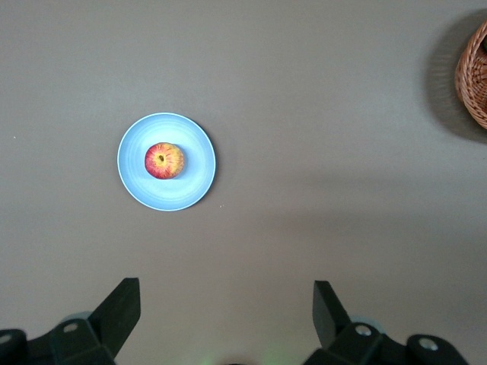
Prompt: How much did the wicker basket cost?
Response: I can't tell the basket's price from the photo.

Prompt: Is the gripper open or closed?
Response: It's open.

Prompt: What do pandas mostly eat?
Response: Mostly bamboo.

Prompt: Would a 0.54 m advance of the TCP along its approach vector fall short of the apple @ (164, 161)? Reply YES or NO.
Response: NO

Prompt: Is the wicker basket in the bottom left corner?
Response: No, it's at the upper right.

